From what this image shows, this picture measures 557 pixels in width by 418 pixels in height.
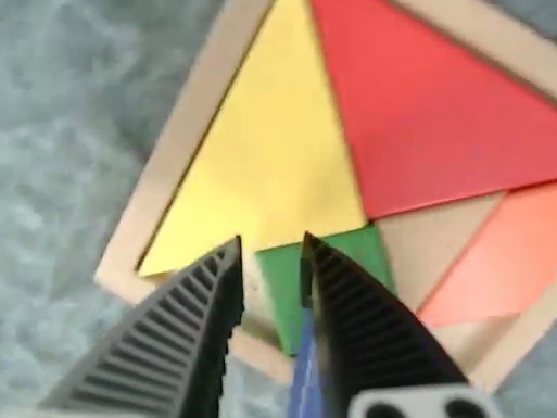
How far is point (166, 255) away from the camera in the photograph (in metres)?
0.138

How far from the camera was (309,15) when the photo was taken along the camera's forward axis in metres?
0.112

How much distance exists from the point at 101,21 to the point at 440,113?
0.288 feet

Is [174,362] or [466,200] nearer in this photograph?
[174,362]

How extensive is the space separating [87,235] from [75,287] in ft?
0.061

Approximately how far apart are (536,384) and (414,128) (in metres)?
0.090

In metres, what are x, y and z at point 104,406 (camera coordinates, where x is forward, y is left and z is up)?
(0.079, 0.027, -0.031)

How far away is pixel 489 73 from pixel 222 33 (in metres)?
0.063

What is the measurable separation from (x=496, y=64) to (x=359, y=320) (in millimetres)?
68

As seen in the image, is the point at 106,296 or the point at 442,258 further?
the point at 106,296

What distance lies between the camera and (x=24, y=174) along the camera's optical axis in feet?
0.463

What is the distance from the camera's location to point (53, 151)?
0.453 ft

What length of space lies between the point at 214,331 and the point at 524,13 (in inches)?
3.89

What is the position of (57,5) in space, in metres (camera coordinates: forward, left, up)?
(0.124, 0.056, 0.051)

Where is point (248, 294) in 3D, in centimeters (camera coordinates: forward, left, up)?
(14.5, 0.9, -2.5)

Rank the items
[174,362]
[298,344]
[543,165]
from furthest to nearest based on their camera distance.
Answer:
[298,344] > [543,165] > [174,362]

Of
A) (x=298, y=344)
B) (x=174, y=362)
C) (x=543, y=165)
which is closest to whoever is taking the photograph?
(x=174, y=362)

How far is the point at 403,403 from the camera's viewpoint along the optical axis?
7.4 centimetres

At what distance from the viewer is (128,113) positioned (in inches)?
5.22

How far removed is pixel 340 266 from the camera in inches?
4.44

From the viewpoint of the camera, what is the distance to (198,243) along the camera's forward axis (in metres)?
0.136

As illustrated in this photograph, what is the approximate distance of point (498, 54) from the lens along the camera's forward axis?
4.48 inches
